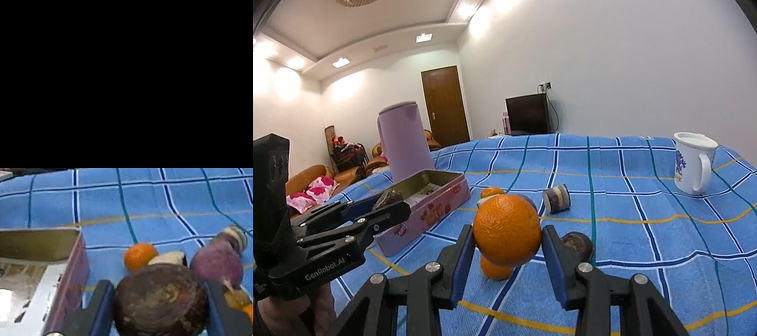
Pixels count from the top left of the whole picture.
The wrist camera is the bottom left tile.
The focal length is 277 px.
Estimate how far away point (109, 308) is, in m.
0.103
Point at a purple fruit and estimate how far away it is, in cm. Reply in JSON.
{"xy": [218, 264], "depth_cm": 23.7}
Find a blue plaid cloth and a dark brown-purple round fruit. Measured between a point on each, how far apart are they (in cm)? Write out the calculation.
Blue plaid cloth: pixel (166, 199), depth ≈ 46.8 cm
Dark brown-purple round fruit: pixel (161, 308), depth ≈ 9.9 cm
Difference across the image ≈ 6.8 cm
Depth difference = 46.8 − 9.9 = 36.9 cm
Distance = √(difference across the image² + depth difference²) = √(6.8² + 36.9²) = 37.5 cm
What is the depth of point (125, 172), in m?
0.486
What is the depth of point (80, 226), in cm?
40.4
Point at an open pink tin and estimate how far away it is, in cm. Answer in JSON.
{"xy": [75, 270], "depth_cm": 24.0}
